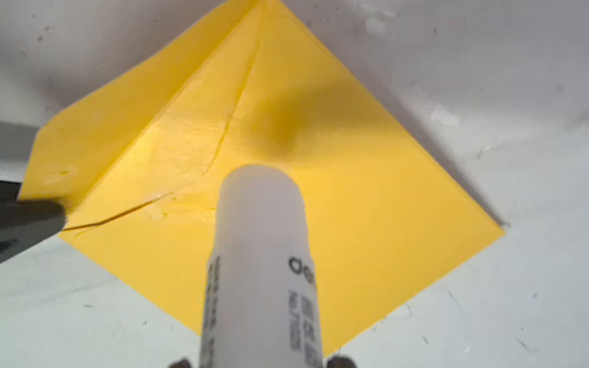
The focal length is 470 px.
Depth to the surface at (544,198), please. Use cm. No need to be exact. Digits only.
17
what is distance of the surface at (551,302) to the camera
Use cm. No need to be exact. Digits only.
18
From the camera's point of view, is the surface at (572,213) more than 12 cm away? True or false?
true
